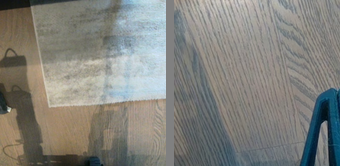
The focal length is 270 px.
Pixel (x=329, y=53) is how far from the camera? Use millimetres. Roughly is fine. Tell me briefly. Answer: The scene depth at pixel (x=329, y=53) is 390 millimetres.
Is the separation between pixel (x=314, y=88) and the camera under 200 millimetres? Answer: No
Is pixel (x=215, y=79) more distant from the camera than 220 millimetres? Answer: Yes
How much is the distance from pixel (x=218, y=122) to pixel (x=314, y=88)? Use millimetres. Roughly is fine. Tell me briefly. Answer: Straight-line distance, pixel (x=218, y=122) to pixel (x=314, y=88): 169 millimetres.
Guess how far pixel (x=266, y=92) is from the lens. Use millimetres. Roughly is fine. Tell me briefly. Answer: Pixel (x=266, y=92) appears at a camera distance of 432 millimetres.
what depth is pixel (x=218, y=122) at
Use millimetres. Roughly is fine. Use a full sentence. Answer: The distance from the camera to pixel (x=218, y=122) comes out to 468 millimetres.
